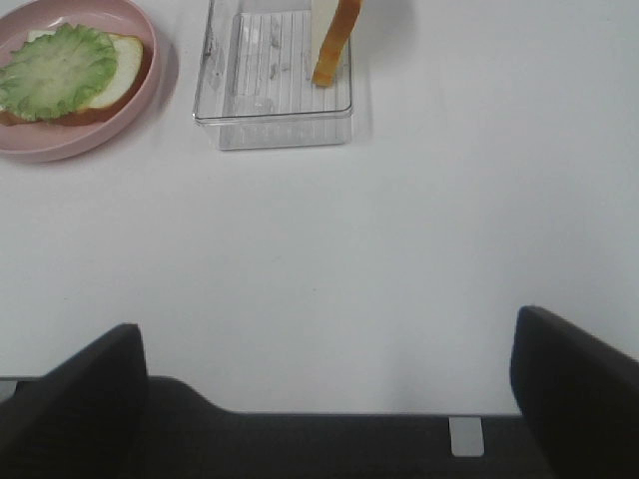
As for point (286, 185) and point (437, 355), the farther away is point (286, 185).
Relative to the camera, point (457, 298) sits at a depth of 35.7 centimeters.
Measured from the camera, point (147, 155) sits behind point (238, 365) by 9.5 centimeters.
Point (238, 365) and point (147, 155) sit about 21.0 centimeters from each other.
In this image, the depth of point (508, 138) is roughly 41.4 centimeters.
